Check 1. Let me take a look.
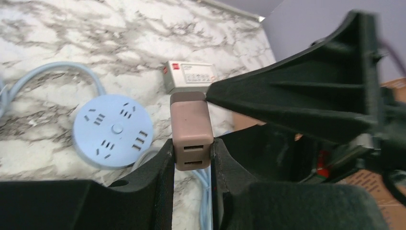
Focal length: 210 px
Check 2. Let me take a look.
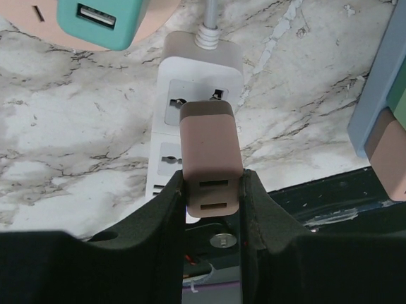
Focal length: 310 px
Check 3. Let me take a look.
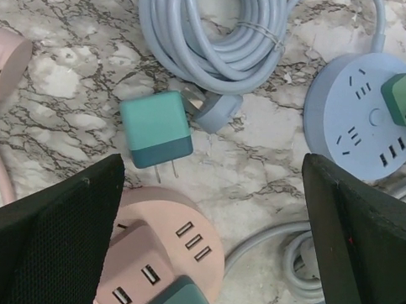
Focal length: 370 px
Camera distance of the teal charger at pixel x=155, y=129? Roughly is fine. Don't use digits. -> Two hundred forty millimetres.
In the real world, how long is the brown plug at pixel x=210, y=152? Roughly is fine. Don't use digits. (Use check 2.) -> Fifty-five millimetres.
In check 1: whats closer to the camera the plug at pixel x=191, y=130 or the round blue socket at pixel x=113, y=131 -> The plug.
